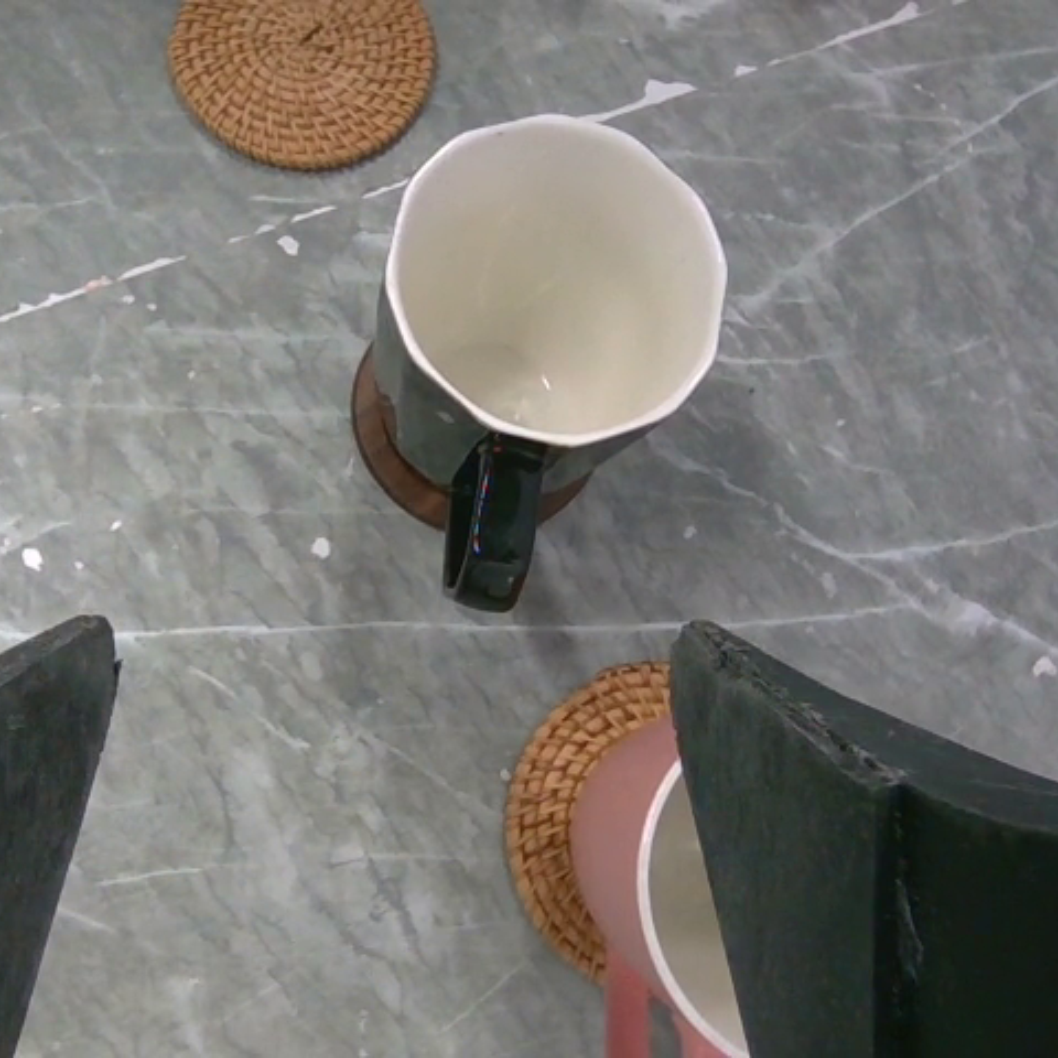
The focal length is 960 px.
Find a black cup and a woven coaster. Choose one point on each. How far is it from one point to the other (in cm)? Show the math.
Black cup: at (554, 289), depth ~ 29.2 cm
Woven coaster: at (556, 794), depth ~ 31.5 cm
Gap across the image ~ 16.1 cm
Depth gap = 31.5 - 29.2 = 2.3 cm
Total distance = sqrt(gap across the image**2 + depth gap**2) = sqrt(16.1**2 + 2.3**2) = 16.3 cm
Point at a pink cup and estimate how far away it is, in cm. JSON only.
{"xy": [622, 851], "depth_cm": 22.5}
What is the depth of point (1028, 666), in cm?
34.7
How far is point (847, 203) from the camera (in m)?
0.378
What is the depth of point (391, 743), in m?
0.316
